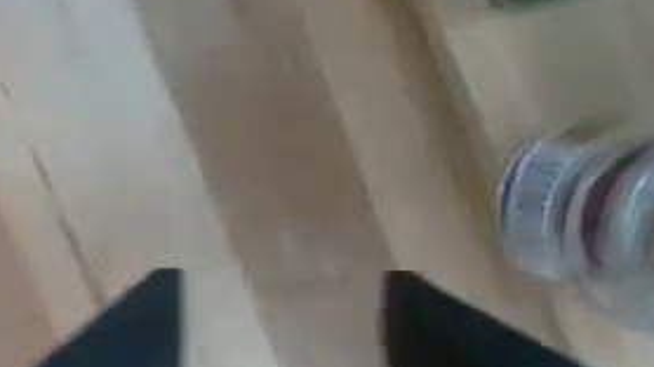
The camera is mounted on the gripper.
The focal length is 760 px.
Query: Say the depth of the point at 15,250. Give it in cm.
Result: Depth: 21.1 cm.
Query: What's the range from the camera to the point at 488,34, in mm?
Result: It's about 213 mm away.
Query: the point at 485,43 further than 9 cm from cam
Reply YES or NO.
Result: YES
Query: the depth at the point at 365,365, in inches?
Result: 9.2 in or so.
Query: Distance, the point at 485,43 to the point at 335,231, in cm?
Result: approx 6.7 cm
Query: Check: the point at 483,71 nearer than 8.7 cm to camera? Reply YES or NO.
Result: NO
